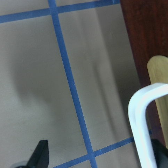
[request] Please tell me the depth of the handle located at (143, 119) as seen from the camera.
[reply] ~13.0 centimetres.
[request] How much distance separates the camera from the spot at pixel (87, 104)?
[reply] ~26.8 centimetres.
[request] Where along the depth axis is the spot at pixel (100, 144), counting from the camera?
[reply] ~27.9 centimetres.
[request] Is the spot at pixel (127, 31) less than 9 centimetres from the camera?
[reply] No.
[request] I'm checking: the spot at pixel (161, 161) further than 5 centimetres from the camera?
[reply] Yes.
